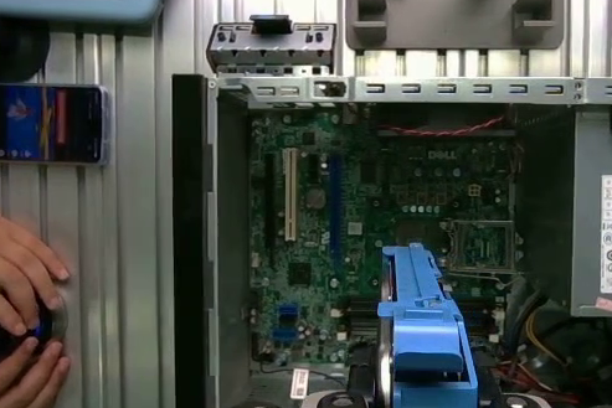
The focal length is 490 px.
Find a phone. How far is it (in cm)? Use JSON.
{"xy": [32, 122], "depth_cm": 47.2}
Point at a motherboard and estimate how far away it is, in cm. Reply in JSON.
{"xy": [344, 186], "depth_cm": 46.1}
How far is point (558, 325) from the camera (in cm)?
47.0
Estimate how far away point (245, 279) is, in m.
0.457
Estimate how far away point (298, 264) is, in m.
0.463
